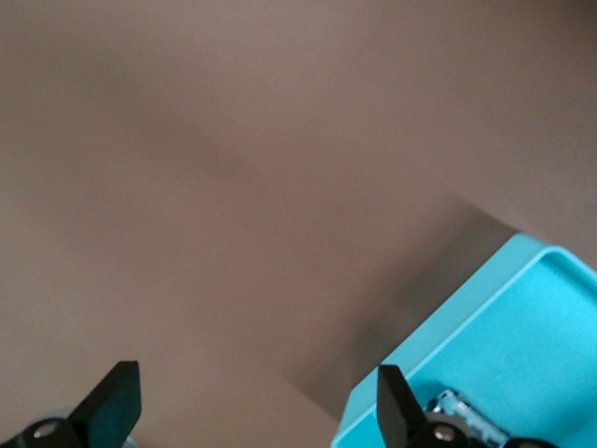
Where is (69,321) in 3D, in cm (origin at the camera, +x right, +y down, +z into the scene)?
(-31.3, 13.4, 54.2)

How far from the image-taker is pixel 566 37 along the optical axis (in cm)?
35.6

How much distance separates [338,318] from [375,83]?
0.255 m

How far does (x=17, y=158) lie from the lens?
494mm

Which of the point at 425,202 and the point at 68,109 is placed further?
the point at 68,109

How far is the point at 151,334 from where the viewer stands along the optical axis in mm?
520

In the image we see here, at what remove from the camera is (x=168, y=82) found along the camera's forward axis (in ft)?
1.418

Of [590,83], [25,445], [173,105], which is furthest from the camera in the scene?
[173,105]

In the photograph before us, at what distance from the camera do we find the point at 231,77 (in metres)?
0.417

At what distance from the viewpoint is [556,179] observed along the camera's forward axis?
38.3 centimetres

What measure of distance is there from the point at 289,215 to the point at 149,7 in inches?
10.31

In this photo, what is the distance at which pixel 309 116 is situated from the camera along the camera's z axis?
1.351ft

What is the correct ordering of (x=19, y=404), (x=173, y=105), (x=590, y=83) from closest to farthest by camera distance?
1. (x=590, y=83)
2. (x=173, y=105)
3. (x=19, y=404)

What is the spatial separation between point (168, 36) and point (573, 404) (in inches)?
22.67

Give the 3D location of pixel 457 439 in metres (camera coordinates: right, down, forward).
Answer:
(0.040, 0.054, 0.102)

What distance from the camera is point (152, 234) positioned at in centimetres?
48.3

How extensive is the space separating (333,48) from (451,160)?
0.518ft

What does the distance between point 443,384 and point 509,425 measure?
0.084 meters

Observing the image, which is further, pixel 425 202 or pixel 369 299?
pixel 369 299

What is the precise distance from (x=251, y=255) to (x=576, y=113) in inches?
13.63

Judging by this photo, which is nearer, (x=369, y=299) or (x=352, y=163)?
(x=352, y=163)

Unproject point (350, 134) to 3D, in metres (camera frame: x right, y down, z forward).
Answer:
(0.052, -0.090, 0.409)

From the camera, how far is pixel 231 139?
43.4 cm
